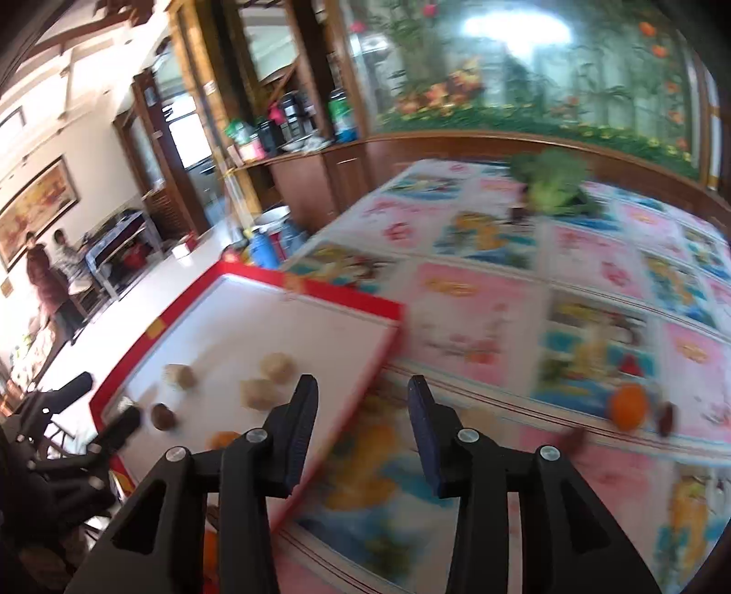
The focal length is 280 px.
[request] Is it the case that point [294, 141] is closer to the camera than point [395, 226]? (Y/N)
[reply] N.
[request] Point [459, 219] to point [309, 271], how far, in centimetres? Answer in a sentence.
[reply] The distance is about 22.1 centimetres.
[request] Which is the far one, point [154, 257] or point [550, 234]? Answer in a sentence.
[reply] The farther one is point [154, 257].
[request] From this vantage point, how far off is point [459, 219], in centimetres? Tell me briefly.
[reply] Roughly 37.0 centimetres from the viewpoint.
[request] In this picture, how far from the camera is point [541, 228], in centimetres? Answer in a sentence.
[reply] I'd estimate 31.7 centimetres.
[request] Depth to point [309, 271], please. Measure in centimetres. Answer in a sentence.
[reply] The depth is 33.6 centimetres.
